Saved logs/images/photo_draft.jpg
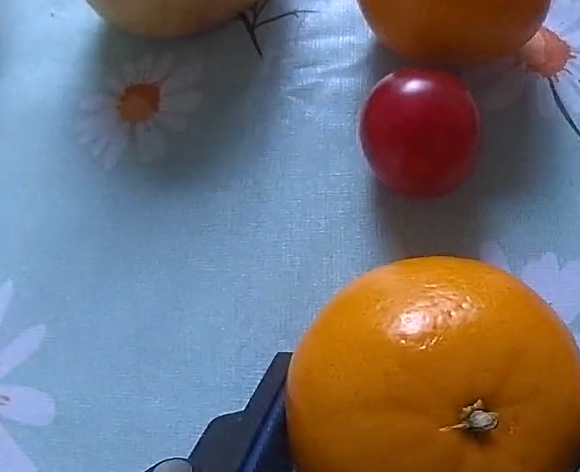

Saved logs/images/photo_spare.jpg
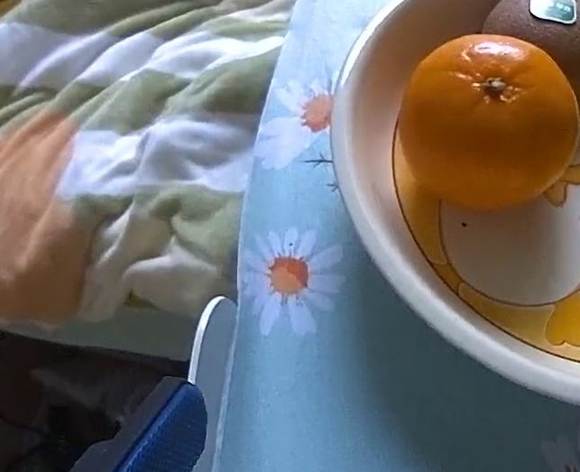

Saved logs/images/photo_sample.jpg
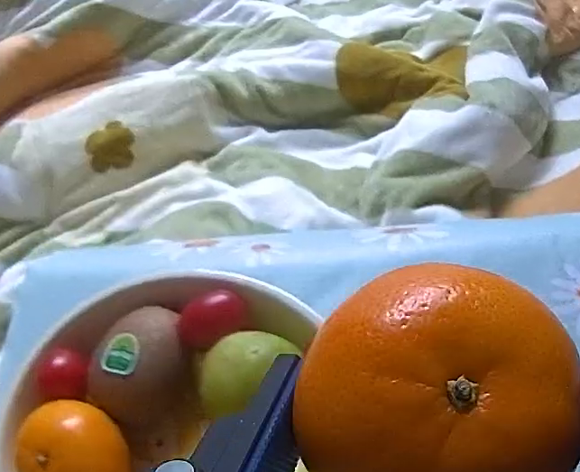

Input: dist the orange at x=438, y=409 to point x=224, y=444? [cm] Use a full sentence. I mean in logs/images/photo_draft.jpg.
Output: The orange at x=438, y=409 and point x=224, y=444 are 4 cm apart.
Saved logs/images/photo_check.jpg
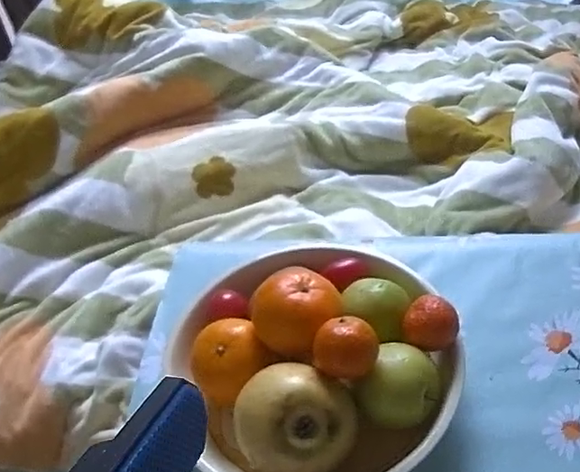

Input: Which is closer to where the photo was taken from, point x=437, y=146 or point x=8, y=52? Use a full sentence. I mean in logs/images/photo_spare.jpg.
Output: Of point x=437, y=146 and point x=8, y=52, the one in front from the camera's view is point x=437, y=146.
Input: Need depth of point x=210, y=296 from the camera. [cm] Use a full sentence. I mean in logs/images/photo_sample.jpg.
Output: Point x=210, y=296 sits 27 cm from the camera.
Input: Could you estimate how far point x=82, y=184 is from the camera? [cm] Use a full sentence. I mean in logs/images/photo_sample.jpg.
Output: The camera is separated from point x=82, y=184 by 66 cm.
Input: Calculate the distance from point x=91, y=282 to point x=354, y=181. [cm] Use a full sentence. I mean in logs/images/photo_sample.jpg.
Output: From point x=91, y=282 to point x=354, y=181 it is 33 cm.
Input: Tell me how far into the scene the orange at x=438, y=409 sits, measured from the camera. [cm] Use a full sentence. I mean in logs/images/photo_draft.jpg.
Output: Measured from the camera, the orange at x=438, y=409 is 8 cm away.
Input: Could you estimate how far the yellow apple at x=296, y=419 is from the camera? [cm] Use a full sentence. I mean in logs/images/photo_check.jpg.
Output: Along the camera's viewing axis, the yellow apple at x=296, y=419 is 29 cm out.
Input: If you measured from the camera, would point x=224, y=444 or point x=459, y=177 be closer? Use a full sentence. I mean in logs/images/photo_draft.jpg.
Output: Between point x=224, y=444 and point x=459, y=177, the one closer to the camera is point x=224, y=444.
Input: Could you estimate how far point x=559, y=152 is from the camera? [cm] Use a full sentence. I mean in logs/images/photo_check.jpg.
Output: The depth at point x=559, y=152 is 69 cm.
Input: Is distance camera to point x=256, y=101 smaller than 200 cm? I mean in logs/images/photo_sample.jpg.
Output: Yes.
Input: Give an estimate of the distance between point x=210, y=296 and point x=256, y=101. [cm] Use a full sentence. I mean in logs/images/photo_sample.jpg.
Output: Measured in 3D, the distance from point x=210, y=296 to point x=256, y=101 is 45 cm.
